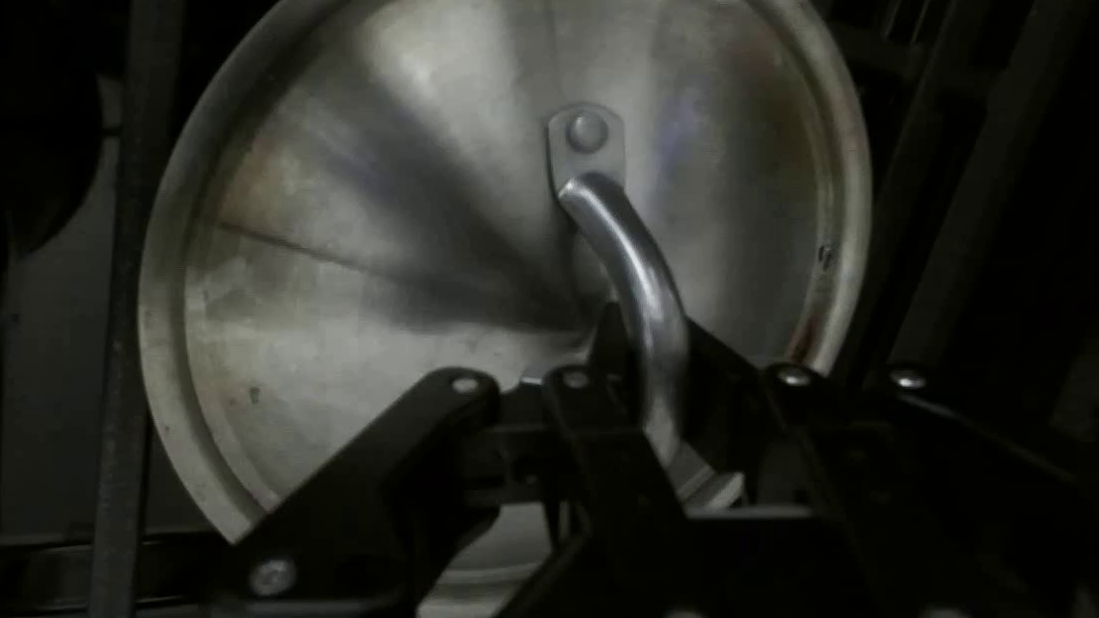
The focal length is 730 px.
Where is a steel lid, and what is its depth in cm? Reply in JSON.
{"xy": [366, 259], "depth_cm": 16.3}
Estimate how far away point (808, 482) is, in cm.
9.4
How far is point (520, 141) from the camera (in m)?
0.162
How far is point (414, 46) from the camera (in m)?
0.154
